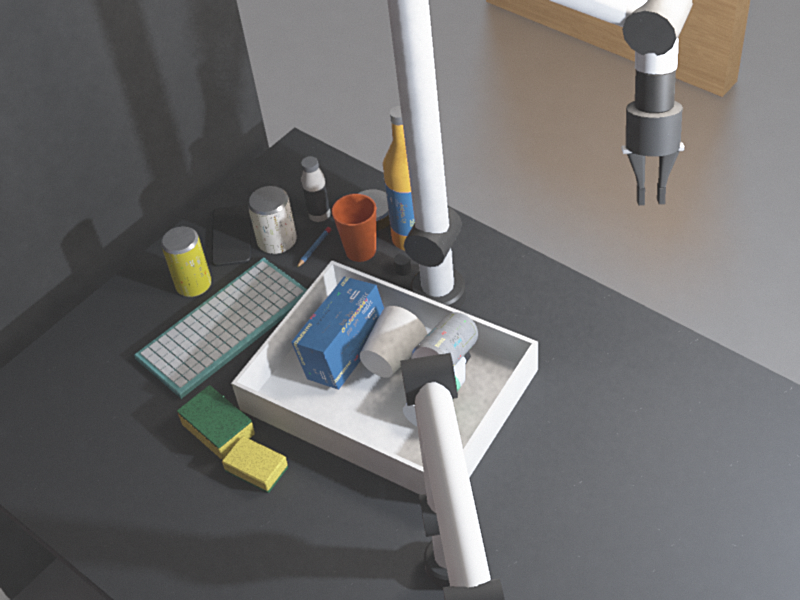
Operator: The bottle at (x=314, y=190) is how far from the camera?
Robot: Around 222 centimeters.
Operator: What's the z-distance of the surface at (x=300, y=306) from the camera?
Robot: Around 205 centimeters.
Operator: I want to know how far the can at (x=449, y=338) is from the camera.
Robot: Around 190 centimeters.
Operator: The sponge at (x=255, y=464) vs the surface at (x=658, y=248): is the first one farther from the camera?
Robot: Nope.
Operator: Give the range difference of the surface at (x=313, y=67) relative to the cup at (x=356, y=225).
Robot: Around 162 centimeters.
